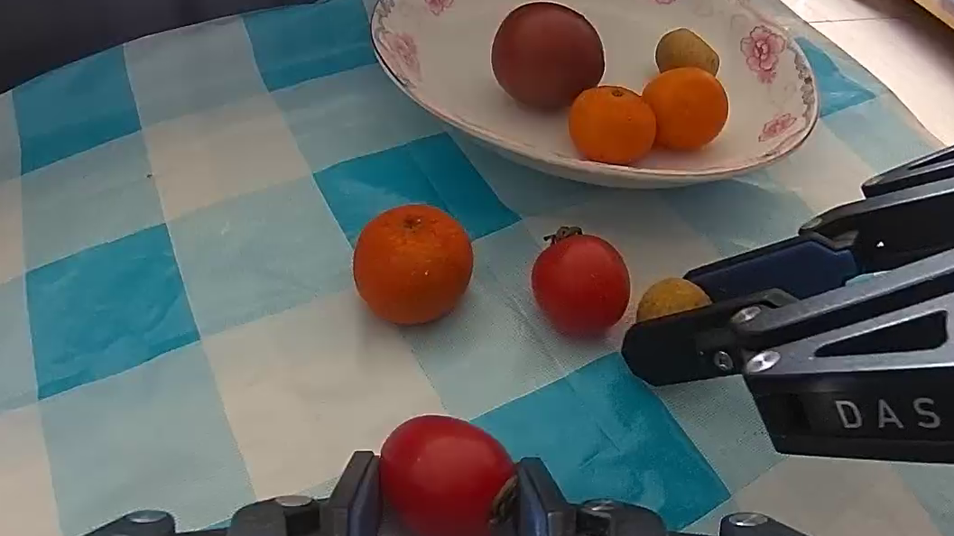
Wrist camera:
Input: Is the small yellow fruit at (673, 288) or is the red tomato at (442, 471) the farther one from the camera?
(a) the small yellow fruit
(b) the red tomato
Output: (a) the small yellow fruit
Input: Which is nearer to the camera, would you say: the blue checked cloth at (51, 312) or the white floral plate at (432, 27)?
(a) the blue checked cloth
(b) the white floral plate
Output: (a) the blue checked cloth
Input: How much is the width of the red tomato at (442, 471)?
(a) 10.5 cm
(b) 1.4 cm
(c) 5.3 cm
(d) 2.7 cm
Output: (d) 2.7 cm
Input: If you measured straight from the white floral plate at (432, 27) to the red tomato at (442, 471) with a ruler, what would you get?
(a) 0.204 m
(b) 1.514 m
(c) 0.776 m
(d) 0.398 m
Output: (a) 0.204 m
